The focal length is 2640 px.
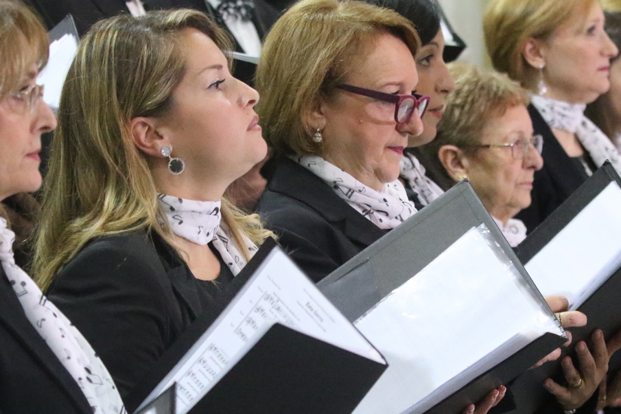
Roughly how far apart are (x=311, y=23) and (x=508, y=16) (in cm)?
234

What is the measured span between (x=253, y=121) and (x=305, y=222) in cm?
59

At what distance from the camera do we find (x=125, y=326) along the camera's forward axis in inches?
156

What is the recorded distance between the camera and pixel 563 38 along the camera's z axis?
7631 mm

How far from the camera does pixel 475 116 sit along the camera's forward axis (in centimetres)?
649

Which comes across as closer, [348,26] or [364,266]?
[364,266]

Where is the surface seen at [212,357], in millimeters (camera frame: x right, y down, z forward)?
(-124, 190, 3347)

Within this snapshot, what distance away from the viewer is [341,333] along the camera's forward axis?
3373mm

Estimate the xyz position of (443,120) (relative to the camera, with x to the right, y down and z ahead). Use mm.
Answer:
(332, -216, 6591)

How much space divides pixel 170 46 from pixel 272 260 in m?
1.22

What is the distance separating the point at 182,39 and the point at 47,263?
562 mm

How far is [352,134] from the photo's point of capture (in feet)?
17.9

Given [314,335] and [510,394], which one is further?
[510,394]

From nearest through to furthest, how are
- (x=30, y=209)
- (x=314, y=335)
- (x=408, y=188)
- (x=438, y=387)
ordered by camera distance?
(x=314, y=335), (x=438, y=387), (x=30, y=209), (x=408, y=188)

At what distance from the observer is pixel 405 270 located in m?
4.18

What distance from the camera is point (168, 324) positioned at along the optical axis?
406cm

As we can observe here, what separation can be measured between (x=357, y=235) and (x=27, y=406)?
1896mm

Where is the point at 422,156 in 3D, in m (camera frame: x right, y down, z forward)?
(0.28, -0.13, 6.64)

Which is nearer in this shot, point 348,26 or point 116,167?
point 116,167

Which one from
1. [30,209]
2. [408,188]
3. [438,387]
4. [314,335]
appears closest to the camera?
[314,335]

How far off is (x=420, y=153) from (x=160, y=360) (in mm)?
3216

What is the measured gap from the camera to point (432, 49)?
629 centimetres

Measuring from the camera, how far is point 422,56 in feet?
20.5
